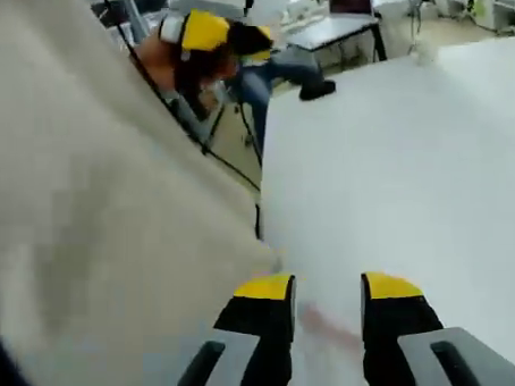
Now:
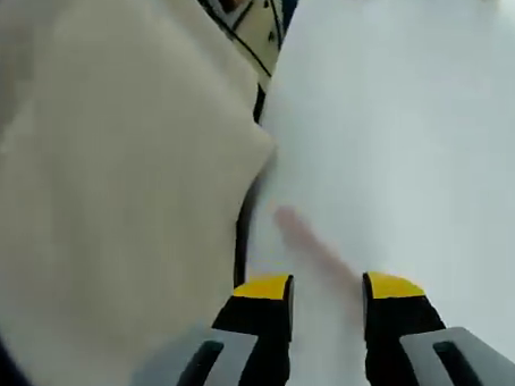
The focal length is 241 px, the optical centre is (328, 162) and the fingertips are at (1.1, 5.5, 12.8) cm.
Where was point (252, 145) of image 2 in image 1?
[257, 260]
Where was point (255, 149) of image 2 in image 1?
[260, 262]
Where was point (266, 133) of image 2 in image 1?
[267, 245]
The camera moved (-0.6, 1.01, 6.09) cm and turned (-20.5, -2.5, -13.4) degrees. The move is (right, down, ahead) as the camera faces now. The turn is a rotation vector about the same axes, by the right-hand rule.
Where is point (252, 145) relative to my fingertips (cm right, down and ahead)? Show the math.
Match in image 1: (257, 260)
Lens distortion: too large to triangulate
Depth ≈ 22.4 cm
Right of the camera ≈ -7.3 cm
Down from the camera ≈ -1.6 cm
Offset = (right, down, depth) - fingertips = (-7.3, -1.6, 22.4) - (1.1, 5.5, 12.8) = (-8.4, -7.1, 9.6) cm
Would closing now pinch that exact spot? no
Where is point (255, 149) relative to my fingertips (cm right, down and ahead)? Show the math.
Match in image 1: (260, 262)
Lens distortion: too large to triangulate
Depth ≈ 23.0 cm
Right of the camera ≈ -7.2 cm
Down from the camera ≈ -1.3 cm
Offset = (right, down, depth) - fingertips = (-7.2, -1.3, 23.0) - (1.1, 5.5, 12.8) = (-8.3, -6.8, 10.2) cm
Would closing now pinch that exact spot? no
